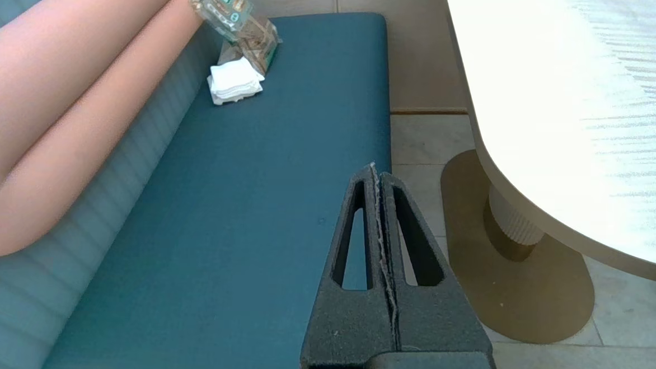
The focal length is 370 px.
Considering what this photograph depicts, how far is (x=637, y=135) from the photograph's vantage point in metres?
0.337

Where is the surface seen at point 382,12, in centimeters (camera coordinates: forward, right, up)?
(129.7, 19.4, 61.4)

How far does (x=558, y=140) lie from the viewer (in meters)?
0.339

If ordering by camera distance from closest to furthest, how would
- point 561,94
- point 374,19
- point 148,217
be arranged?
1. point 561,94
2. point 148,217
3. point 374,19

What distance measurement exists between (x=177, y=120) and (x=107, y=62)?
0.259 meters

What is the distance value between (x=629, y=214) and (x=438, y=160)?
110.3 cm

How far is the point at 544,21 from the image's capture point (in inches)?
19.82

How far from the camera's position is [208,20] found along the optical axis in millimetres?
901

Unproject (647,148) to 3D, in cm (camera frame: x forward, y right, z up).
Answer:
(32.5, 29.8, 3.4)

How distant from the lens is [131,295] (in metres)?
0.581

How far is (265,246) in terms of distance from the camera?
620 mm

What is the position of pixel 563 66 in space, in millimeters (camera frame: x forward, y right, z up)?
(423, 281, 140)

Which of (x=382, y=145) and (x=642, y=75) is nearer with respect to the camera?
(x=642, y=75)

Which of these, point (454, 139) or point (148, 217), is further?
point (454, 139)

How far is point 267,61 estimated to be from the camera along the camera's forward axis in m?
1.026

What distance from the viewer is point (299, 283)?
0.567 meters

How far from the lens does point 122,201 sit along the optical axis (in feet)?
2.243

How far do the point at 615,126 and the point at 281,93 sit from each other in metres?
0.735

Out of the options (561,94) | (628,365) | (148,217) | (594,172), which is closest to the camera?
(594,172)

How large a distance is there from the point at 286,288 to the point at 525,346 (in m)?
0.697

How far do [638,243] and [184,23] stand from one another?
2.891ft

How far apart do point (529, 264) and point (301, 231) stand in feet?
2.443

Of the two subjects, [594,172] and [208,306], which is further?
[208,306]
